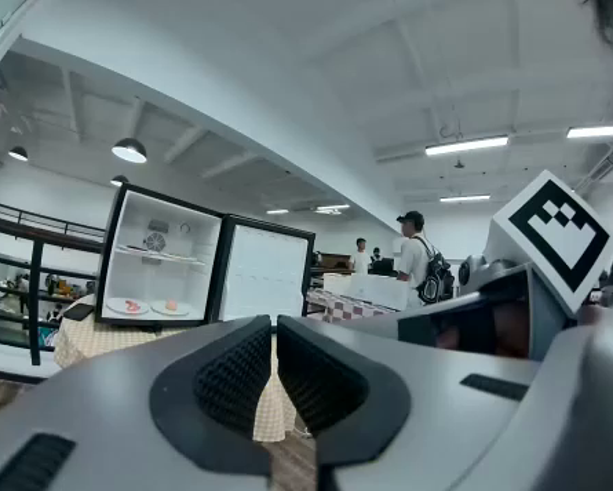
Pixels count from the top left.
> Give the pixel coordinates of the fridge.
x=159, y=265
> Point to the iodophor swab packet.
I can't find the iodophor swab packet in this picture.
> how far away is the point at x=115, y=204 from the camera in this shot
Answer in centimetres. Tell me briefly.
Around 48 centimeters.
